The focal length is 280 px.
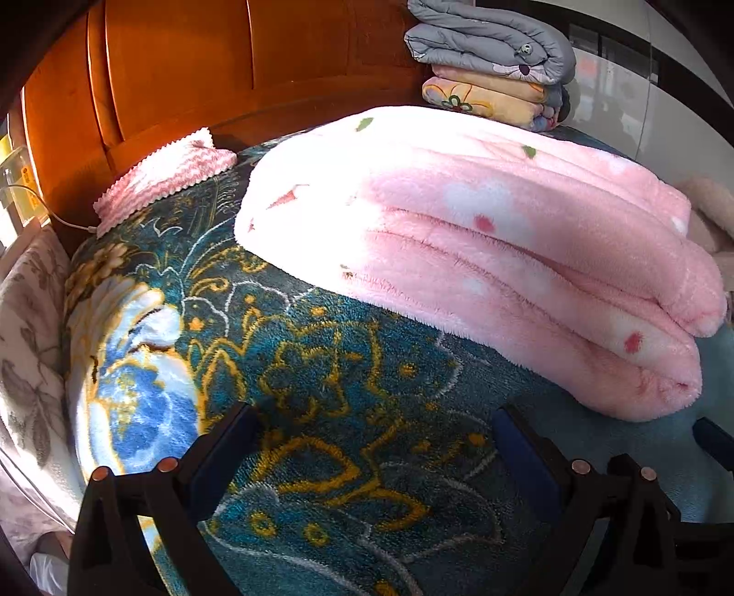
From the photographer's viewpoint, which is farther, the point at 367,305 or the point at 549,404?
the point at 367,305

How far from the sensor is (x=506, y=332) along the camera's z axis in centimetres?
11.0

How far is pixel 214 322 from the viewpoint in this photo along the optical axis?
0.14 meters

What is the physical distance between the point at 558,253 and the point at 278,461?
0.432 ft

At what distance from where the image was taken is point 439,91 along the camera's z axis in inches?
25.08

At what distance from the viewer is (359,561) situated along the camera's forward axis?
0.07 m

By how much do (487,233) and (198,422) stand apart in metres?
0.14

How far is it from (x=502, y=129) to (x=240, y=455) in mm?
243

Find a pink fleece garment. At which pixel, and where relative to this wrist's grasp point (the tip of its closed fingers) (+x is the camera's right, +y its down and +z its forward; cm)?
(481,239), offset (4.6, -6.9, -2.4)

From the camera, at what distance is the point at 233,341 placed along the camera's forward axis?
133 mm

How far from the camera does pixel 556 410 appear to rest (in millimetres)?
103

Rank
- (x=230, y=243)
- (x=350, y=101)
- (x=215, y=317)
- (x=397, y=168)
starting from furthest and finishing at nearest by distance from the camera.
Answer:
(x=350, y=101) → (x=230, y=243) → (x=215, y=317) → (x=397, y=168)

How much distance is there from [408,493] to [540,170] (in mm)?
142

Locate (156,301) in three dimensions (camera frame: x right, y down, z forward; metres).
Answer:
(-0.144, -0.014, 0.149)

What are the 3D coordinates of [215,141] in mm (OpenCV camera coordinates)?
(-278, -324, 367)

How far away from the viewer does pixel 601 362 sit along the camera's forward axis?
92 mm

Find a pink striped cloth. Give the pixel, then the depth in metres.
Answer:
(169, 173), 0.276 metres

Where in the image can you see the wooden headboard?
(184, 68)

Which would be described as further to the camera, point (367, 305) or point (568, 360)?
point (367, 305)

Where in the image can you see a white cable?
(68, 223)

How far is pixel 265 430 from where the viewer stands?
0.333 feet

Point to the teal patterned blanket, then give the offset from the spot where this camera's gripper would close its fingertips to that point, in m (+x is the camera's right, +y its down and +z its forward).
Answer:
(274,366), offset (-0.044, -0.015, -0.008)
